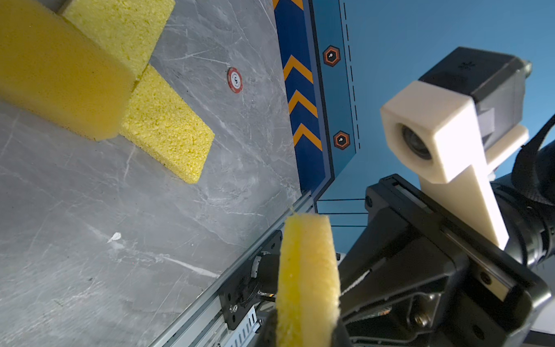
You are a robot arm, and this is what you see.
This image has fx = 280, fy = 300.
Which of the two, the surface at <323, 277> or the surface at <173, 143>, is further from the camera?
surface at <173, 143>

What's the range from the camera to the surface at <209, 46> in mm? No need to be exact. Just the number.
433

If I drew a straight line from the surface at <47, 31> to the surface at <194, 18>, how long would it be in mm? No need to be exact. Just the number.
217

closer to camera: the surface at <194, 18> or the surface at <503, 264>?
surface at <503, 264>

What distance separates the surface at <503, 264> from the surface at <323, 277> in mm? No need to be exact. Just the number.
97

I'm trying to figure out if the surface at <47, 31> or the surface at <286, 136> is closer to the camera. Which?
surface at <47, 31>

